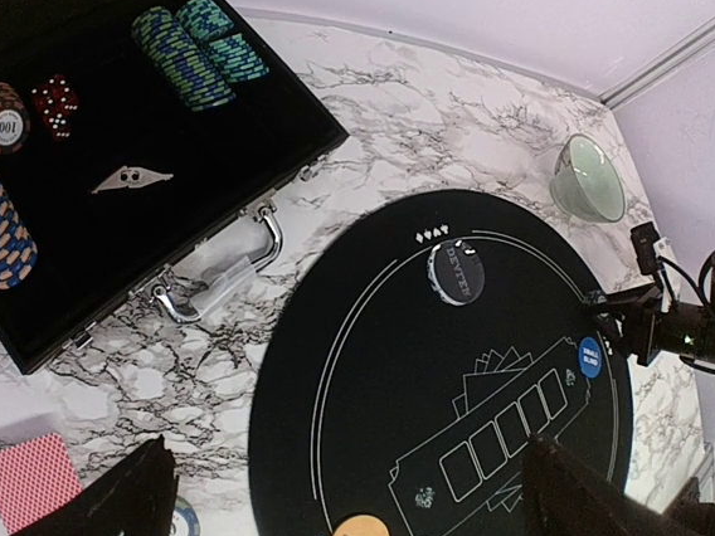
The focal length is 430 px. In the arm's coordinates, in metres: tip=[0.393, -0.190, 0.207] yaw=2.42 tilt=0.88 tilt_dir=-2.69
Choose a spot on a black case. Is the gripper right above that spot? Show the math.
Black case: pixel (28, 9)
Where the gripper would land: (221, 421)
Offset right in the image ≈ -0.191 m
Offset up in the image ≈ 0.255 m
Image right, in the arm's axes = (cos(yaw), sin(yaw)) = (cos(2.42), sin(2.42)) = (-0.751, 0.661)
Image up, in the arm's axes = (-sin(yaw), cos(yaw)) = (-0.661, -0.751)
Move = offset right × image right + offset up × image up = -0.191 × (-0.751, 0.661) + 0.255 × (-0.661, -0.751) = (-0.025, -0.318) m
Goal = tip + move = (0.393, -0.190) + (-0.025, -0.318) = (0.368, -0.508) m
Length of the move = √((-0.025)² + (-0.318)²) = 0.319 m
Lined up (within 0.02 m)? 0.319 ≥ 0.02, so no
